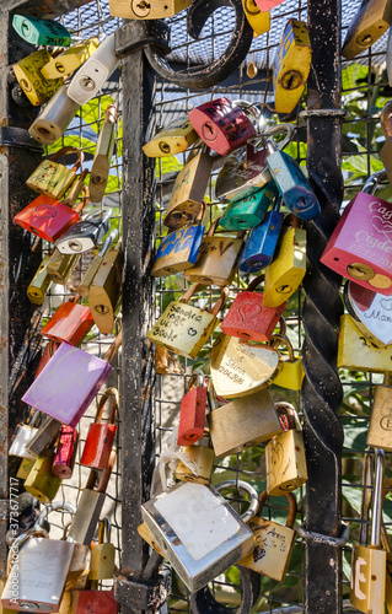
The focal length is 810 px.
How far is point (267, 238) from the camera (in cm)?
42.8
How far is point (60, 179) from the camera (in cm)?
54.6
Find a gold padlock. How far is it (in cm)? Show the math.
Location: (285, 458)
Opposite edges: (282, 494), (289, 403)
Size in pixels = √((289 − 282)² + (494 − 403)²) = 91 px
Real size ≈ 4.9 cm
Depth = focal length × real size ÷ size in pixels = 810 × 4.9 ÷ 91 = 43.6 cm
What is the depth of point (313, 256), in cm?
44.0
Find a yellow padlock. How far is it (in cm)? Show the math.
Location: (291, 65)
Opposite edges: (284, 112), (299, 21)
Size in pixels = √((299 − 284)² + (112 − 21)²) = 92 px
Real size ≈ 4.8 cm
Depth = focal length × real size ÷ size in pixels = 810 × 4.8 ÷ 92 = 42.3 cm
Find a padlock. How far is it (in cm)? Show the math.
Location: (199, 529)
Opposite edges: (141, 505), (250, 550)
Size in pixels = √((250 − 141)² + (550 − 505)²) = 118 px
Real size ≈ 6.4 cm
Depth = focal length × real size ÷ size in pixels = 810 × 6.4 ÷ 118 = 43.9 cm
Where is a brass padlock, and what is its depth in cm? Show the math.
Location: (272, 543)
Opposite edges: (267, 576), (285, 494)
Size in pixels = √((285 − 267)² + (576 − 494)²) = 84 px
Real size ≈ 4.7 cm
Depth = focal length × real size ÷ size in pixels = 810 × 4.7 ÷ 84 = 45.3 cm
